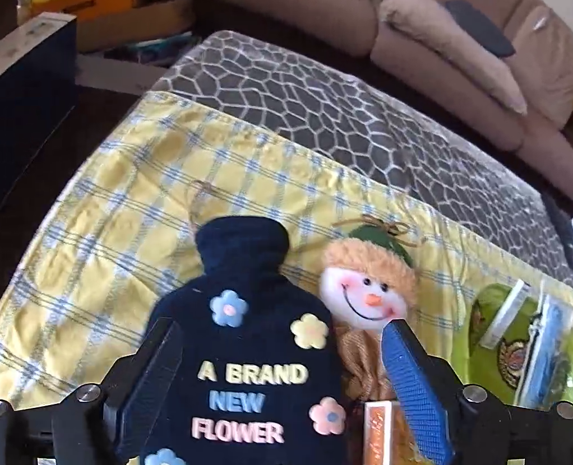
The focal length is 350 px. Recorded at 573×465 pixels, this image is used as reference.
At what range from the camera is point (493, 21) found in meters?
1.18

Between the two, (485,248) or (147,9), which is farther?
(147,9)

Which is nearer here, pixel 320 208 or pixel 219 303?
pixel 219 303

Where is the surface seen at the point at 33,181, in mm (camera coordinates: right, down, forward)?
(-562, -114, 616)

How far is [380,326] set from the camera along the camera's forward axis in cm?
21.9

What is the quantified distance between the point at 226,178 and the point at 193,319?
13.5 cm

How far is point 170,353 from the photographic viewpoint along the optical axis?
93mm

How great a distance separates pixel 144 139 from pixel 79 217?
88 mm

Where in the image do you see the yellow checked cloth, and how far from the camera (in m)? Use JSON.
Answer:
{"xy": [71, 254], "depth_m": 0.193}

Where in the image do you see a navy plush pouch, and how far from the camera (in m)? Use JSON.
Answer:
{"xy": [245, 405], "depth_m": 0.171}

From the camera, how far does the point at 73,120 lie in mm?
743

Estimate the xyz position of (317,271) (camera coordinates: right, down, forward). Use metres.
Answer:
(0.024, 0.030, 0.267)

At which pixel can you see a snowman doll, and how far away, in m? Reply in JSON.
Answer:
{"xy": [368, 293], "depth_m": 0.232}

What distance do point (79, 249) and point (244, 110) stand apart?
22.5 cm

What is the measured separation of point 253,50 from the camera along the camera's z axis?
0.44m

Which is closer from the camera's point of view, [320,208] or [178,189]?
[178,189]

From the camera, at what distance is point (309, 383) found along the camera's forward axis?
18.5cm

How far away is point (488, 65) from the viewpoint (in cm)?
81.5

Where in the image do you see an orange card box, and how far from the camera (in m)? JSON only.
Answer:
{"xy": [377, 445], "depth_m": 0.171}

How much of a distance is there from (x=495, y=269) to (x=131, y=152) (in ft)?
1.35

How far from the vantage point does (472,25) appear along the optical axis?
831 mm
